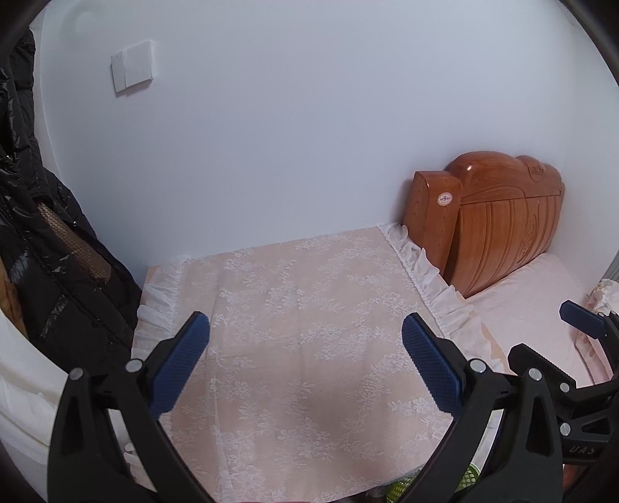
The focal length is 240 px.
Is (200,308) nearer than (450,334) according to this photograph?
No

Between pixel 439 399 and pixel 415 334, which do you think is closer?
pixel 439 399

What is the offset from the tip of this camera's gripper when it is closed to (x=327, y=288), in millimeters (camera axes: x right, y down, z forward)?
(51, 44, 384)

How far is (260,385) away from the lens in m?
0.351

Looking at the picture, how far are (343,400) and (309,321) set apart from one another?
171 mm

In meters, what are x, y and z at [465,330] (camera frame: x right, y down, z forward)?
(0.332, 0.161, 0.389)

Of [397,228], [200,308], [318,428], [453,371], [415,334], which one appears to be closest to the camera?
[453,371]

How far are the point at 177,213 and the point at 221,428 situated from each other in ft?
1.511

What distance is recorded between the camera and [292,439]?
0.278m

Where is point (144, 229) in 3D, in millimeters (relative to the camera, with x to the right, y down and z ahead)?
(-399, -57, 494)

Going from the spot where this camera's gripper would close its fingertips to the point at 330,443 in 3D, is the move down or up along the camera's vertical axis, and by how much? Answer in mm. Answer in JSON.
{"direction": "down", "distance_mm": 252}

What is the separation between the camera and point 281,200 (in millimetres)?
556

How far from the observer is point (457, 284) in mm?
690

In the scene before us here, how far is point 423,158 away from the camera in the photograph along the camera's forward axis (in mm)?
566

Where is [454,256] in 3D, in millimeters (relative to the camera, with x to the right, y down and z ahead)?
(464, 12, 633)

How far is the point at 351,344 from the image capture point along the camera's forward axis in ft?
1.343

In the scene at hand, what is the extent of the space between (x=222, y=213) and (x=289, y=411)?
44.3 centimetres

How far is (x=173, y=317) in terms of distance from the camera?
0.444 m

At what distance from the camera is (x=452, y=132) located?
52.5cm

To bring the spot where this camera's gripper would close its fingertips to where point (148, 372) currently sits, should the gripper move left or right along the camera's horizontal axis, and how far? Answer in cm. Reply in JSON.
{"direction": "left", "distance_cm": 5.4}

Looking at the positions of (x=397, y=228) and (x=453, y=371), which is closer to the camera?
(x=453, y=371)

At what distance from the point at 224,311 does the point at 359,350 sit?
282 mm

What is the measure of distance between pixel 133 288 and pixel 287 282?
0.352 m

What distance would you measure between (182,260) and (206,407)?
0.387 m

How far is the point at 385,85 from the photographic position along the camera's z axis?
421 mm

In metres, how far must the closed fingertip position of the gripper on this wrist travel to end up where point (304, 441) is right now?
0.288

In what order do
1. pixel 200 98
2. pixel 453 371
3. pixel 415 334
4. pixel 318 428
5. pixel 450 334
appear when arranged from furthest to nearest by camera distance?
1. pixel 450 334
2. pixel 200 98
3. pixel 318 428
4. pixel 415 334
5. pixel 453 371
